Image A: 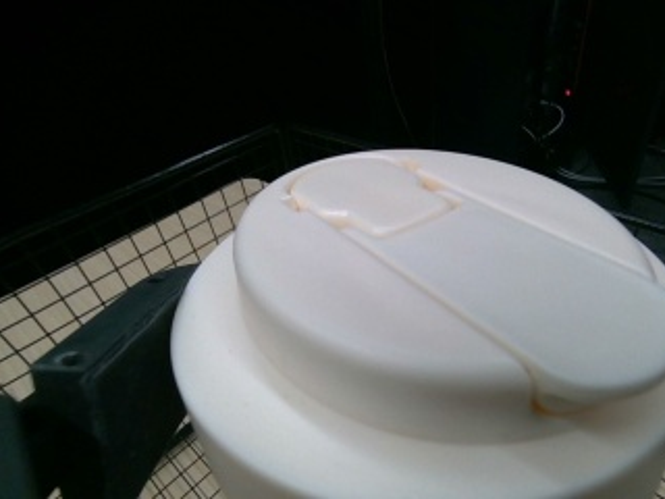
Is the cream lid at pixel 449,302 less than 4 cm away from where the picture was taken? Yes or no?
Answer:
No.
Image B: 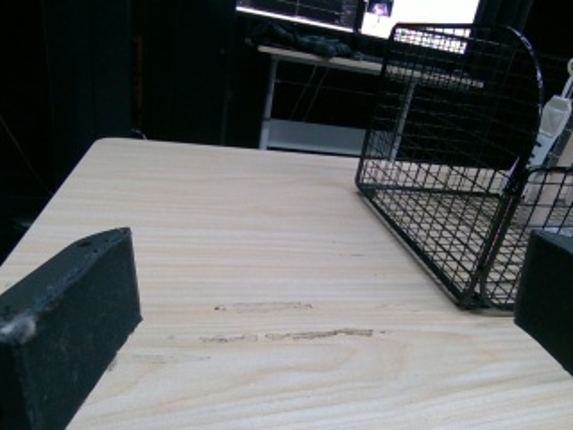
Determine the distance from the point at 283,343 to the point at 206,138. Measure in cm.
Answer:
Just about 158.9 cm.
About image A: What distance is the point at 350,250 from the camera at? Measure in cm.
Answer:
The point at 350,250 sits about 7.1 cm away.
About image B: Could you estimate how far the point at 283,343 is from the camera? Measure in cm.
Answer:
Its depth is about 20.2 cm.
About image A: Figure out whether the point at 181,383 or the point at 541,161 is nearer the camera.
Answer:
The point at 181,383 is the nearer one.
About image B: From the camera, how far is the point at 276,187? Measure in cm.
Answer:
39.9 cm or so.
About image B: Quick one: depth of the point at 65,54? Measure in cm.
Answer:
The point at 65,54 sits about 125.5 cm away.
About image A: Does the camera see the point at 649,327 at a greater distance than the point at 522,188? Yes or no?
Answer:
No.
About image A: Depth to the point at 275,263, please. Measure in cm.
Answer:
Estimated at 6.9 cm.
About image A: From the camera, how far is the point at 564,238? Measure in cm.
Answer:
7.4 cm, roughly.
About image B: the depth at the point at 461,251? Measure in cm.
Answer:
32.3 cm, roughly.
